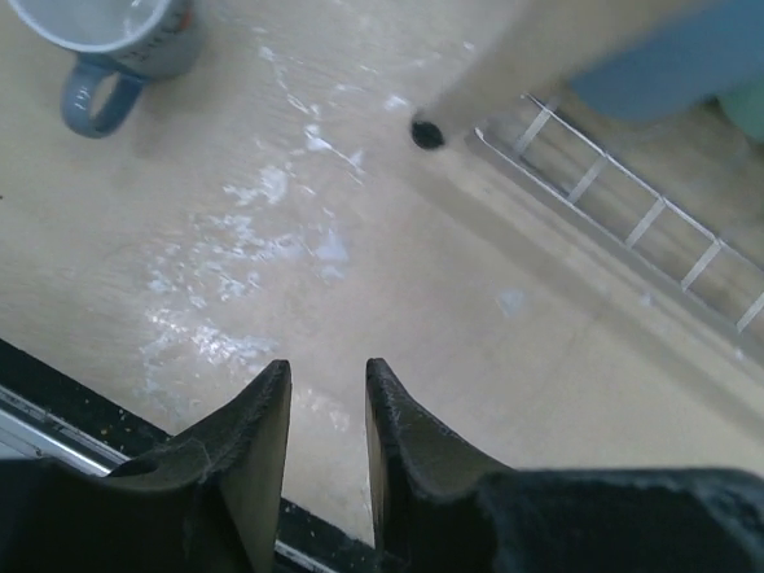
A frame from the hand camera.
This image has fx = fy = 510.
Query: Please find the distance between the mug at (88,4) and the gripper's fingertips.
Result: 9.7 in
